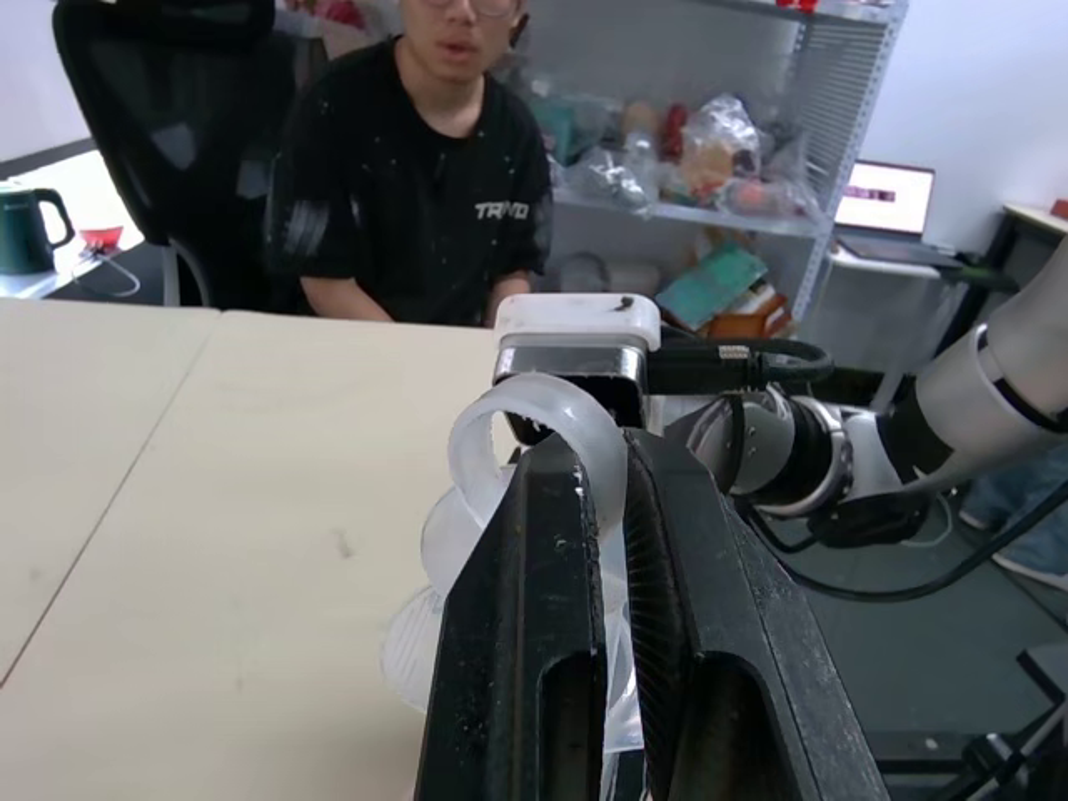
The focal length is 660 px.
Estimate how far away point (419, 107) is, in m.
0.927
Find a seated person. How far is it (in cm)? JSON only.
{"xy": [419, 167], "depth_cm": 95.3}
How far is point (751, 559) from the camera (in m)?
0.070
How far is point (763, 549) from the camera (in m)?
0.072
